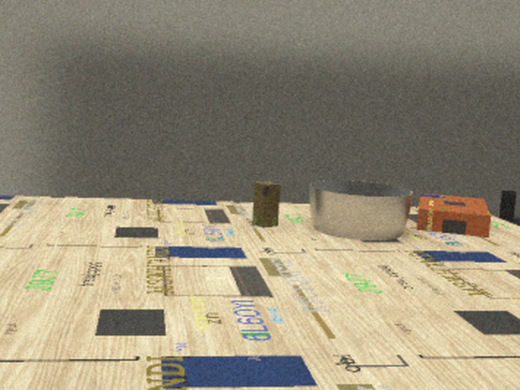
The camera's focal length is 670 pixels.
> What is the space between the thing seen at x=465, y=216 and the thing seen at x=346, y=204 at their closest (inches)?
0.8 in
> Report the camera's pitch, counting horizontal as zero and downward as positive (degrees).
10 degrees
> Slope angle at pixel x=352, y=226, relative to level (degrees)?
76 degrees
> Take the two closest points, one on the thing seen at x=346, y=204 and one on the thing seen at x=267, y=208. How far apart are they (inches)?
1.4 in
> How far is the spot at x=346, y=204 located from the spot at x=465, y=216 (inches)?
6.7 in
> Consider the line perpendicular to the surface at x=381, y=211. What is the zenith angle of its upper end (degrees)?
85 degrees
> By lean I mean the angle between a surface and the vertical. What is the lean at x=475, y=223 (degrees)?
0 degrees
